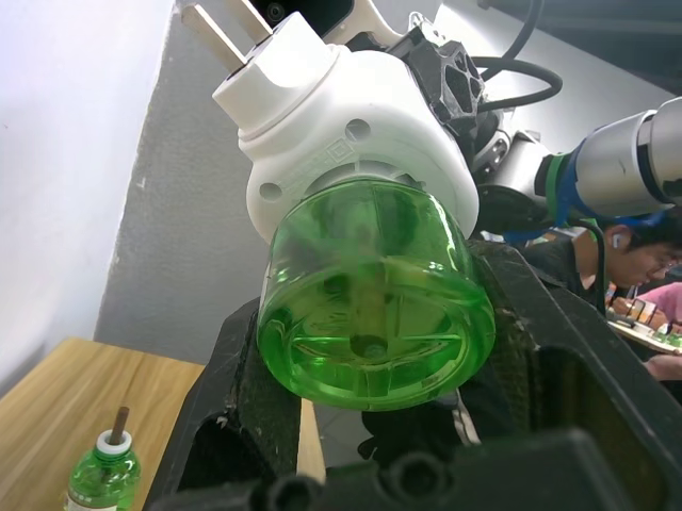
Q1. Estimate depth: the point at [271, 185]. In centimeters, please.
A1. About 10.4 centimeters from the camera.

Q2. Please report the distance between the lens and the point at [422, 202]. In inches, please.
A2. Depth: 3.3 inches.

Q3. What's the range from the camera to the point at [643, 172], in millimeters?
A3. It's 256 millimeters away.

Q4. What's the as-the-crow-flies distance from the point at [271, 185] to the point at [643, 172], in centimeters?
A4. Estimated: 25.7 centimeters.

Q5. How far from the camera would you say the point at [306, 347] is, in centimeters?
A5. Approximately 7.6 centimeters.

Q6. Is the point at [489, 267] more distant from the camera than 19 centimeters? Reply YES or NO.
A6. NO

